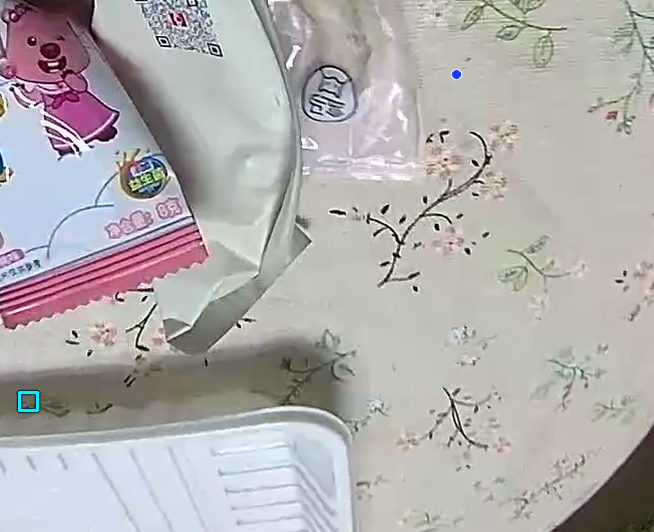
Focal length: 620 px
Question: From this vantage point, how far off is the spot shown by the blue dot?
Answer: 171 millimetres

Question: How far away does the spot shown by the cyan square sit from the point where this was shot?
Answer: 222 millimetres

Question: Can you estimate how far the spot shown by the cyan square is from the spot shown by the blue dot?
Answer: 195 millimetres

